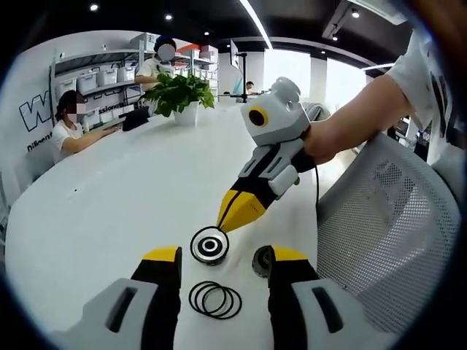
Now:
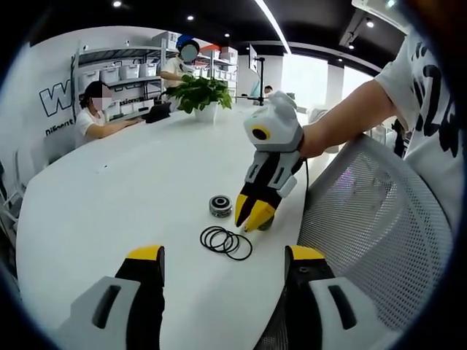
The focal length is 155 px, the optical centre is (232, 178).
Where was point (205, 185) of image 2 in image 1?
[187, 213]
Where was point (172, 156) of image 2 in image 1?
[147, 171]
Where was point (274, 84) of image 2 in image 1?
[256, 80]
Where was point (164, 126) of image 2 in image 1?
[143, 133]
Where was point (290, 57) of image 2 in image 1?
[272, 52]
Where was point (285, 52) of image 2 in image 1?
[266, 47]
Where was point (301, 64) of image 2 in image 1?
[283, 58]
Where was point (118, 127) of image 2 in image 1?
[94, 139]
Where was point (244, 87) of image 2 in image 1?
[226, 86]
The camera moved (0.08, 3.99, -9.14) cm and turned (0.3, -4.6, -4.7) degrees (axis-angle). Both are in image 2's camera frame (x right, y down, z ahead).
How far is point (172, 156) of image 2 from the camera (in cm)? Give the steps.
In image 1: (147, 171)
Lens distortion: too large to triangulate
Estimated depth ≈ 48.1 cm
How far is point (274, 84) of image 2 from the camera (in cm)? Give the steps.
In image 1: (256, 80)
Lens distortion: too large to triangulate
Estimated depth ≈ 404.1 cm
